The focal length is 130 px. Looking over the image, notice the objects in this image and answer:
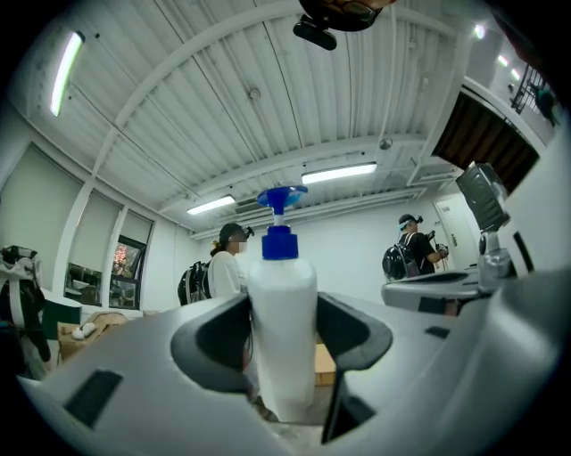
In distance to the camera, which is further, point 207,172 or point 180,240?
point 180,240

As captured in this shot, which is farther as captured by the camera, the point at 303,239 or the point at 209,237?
the point at 209,237

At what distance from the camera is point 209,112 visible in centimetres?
113.9

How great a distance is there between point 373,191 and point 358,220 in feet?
2.653

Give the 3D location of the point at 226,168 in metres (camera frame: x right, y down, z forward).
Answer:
(-0.949, -0.943, 1.953)

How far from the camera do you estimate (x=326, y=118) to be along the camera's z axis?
1382 mm

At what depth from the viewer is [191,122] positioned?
1178mm

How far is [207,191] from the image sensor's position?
2080mm

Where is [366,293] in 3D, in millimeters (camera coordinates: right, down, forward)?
(1544, 1268, 2205)

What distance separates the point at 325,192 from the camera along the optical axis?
274.9 centimetres

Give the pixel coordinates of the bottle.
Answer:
(281,329)

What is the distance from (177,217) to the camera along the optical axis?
2.785 m

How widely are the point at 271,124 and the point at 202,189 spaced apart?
1.518 m

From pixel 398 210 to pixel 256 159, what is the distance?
10.437 feet

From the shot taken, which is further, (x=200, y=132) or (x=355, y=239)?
(x=355, y=239)

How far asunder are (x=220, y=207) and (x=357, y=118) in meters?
2.967

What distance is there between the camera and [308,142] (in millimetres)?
1690

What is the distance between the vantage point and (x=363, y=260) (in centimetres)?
245.1
